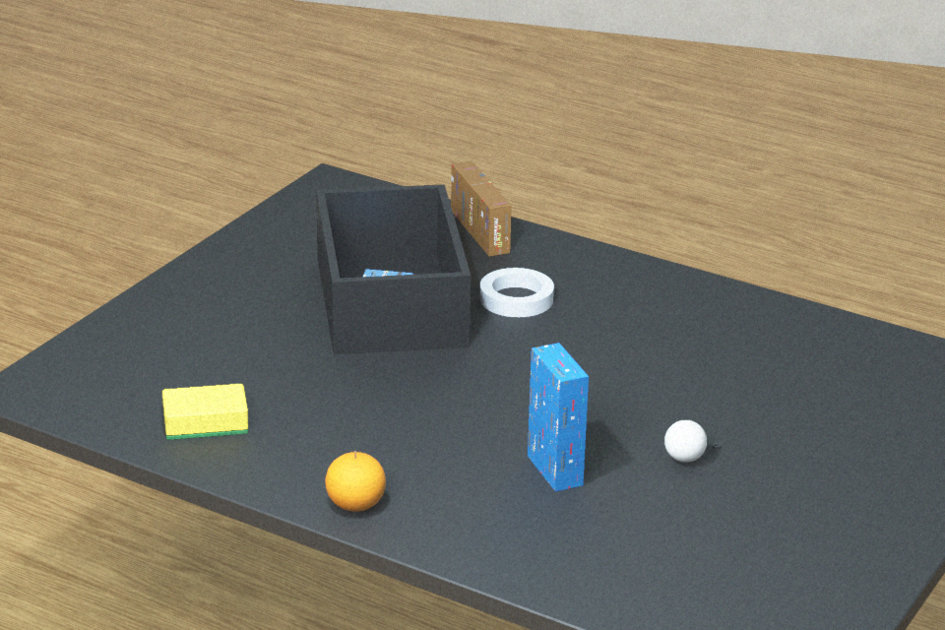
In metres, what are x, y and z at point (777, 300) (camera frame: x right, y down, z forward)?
(0.466, -0.022, 3.418)

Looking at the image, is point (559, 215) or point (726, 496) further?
point (559, 215)

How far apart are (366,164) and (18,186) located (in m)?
0.91

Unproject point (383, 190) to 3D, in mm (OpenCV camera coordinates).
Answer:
(-138, -193, 3454)

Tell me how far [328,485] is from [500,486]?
0.778 ft

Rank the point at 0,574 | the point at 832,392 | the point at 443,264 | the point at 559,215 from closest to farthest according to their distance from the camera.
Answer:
the point at 832,392 < the point at 443,264 < the point at 0,574 < the point at 559,215

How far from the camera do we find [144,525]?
447.4 centimetres

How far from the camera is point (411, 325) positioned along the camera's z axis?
324.5 cm

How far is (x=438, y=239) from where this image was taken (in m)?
3.49

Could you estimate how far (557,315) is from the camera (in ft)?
11.04

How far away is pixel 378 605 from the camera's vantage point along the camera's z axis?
425.6 centimetres

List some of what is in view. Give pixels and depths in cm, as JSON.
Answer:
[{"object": "sponge", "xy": [205, 411], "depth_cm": 303.6}]

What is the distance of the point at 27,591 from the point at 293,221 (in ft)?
3.61

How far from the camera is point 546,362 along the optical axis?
114.49 inches

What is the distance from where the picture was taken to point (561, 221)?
567.4 centimetres

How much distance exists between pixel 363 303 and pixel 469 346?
0.17m

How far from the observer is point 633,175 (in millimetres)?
5917

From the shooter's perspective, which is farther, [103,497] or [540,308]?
[103,497]
